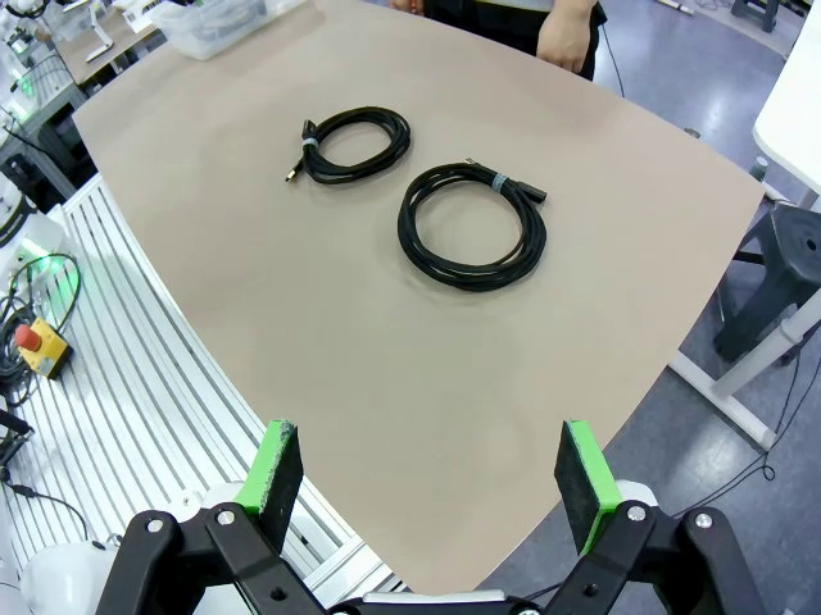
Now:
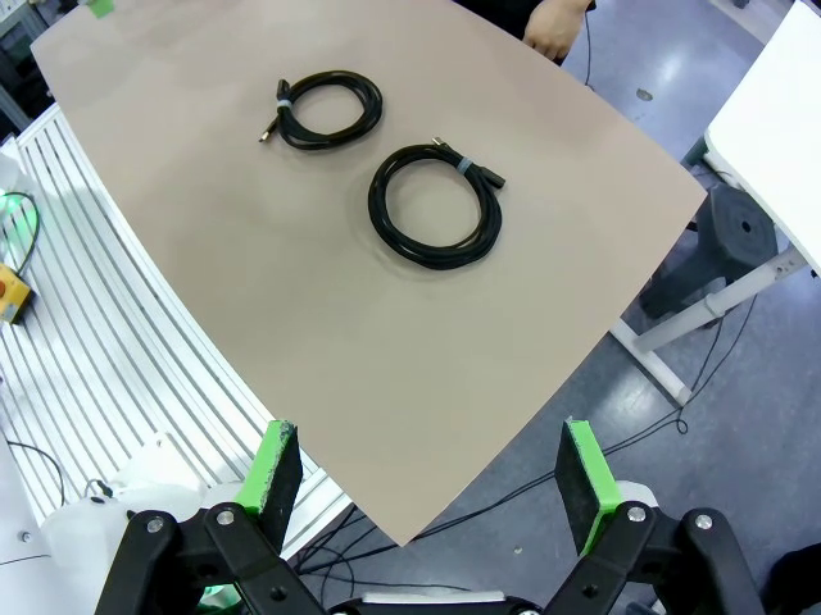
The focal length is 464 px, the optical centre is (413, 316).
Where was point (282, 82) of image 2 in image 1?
[308, 123]
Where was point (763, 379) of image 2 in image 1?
out of view
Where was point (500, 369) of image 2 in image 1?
[558, 397]
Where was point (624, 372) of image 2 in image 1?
[704, 422]
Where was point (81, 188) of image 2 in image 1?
[122, 251]
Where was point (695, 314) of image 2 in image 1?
[771, 345]
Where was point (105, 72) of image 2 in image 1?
[140, 132]
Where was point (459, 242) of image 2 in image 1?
[500, 259]
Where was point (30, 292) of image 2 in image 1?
[67, 348]
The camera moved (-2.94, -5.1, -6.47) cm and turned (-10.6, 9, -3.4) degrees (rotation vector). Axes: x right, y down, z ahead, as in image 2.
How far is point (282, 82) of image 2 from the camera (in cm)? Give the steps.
Same point in image 1: (308, 123)
Lens distortion: too large to triangulate
Depth by eye ~ 54.5 cm
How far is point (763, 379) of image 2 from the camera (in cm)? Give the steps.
Same point in image 1: out of view, so can't triangulate
Depth by eye ~ 136.6 cm
